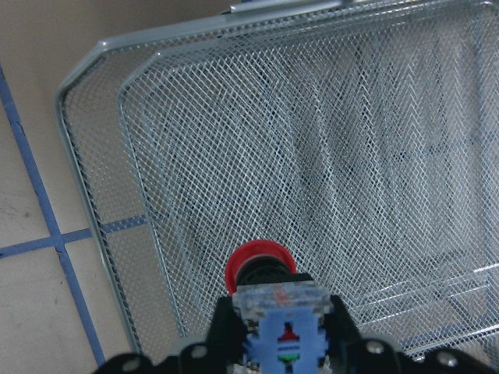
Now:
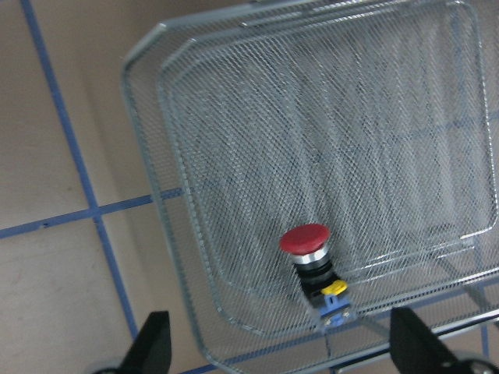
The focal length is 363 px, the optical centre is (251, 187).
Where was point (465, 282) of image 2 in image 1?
[479, 336]
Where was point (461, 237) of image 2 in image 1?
[476, 270]
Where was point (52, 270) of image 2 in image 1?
[10, 304]
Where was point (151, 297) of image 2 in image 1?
[123, 333]
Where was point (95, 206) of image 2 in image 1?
[57, 233]
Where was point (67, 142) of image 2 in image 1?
[22, 162]
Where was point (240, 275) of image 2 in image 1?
hidden
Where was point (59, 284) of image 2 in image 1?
[19, 320]
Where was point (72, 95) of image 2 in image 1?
[27, 107]
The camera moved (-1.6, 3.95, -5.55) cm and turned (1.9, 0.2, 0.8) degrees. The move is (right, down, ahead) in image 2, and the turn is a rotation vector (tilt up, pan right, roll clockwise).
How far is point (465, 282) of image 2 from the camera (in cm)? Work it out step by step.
Match in image 1: (479, 336)
Lens distortion: small
With the camera's turn undone = (479, 336) rotated by (-1.9, -0.2, -0.8) degrees = (483, 347)
Disparity in y = 347 - 282 = 65 px
Pixels from centre = 347 - 187 = 160 px
Depth = (focal length × move down - pixels from centre × move ahead) / disparity = (363 × 3.95 - 160 × (-5.55)) / 65 = (1433.85 - (-888)) / 65 = 2321.85 / 65 = 35.7 cm
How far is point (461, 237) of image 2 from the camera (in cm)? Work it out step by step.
Match in image 1: (476, 270)
Lens distortion: small
With the camera's turn undone = (476, 270) rotated by (-1.9, -0.2, -0.8) degrees = (477, 279)
Disparity in y = 279 - 237 = 42 px
Pixels from centre = 279 - 187 = 92 px
Depth = (focal length × move down - pixels from centre × move ahead) / disparity = (363 × 3.95 - 92 × (-5.55)) / 42 = (1433.85 - (-510.6)) / 42 = 1944.45 / 42 = 46.3 cm
